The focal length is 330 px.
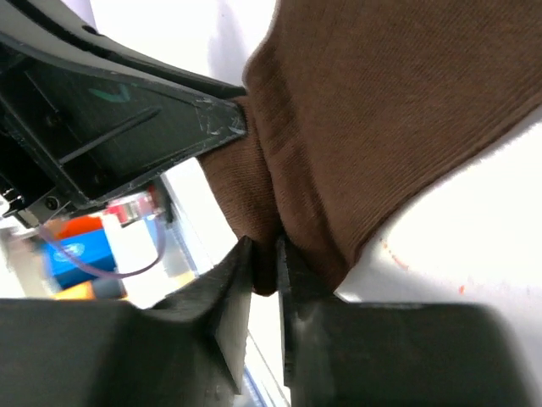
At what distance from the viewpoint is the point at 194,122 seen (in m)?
0.14

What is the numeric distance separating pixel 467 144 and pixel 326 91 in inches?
1.97

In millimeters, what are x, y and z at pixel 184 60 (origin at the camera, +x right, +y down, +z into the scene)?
(-64, -96, 226)

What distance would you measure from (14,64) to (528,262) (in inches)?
6.96

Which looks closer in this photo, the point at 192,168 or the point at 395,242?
the point at 395,242

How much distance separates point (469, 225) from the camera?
0.08m

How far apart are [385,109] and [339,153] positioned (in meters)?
0.02

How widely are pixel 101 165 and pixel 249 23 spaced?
0.307 feet

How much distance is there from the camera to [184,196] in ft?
1.23

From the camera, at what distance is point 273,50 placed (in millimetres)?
123

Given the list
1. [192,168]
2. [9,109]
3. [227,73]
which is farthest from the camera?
[192,168]

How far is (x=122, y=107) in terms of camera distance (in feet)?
0.45

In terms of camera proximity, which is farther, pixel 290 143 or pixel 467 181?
pixel 290 143

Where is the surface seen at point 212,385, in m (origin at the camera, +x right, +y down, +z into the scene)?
(-0.015, 0.043, 0.078)

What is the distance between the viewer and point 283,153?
13.0 cm

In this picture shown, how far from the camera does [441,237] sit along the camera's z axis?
8.9 cm

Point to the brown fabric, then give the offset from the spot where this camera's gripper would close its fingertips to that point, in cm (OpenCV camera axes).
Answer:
(398,111), offset (3.7, -4.2, -6.2)

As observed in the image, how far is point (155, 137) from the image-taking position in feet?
0.47
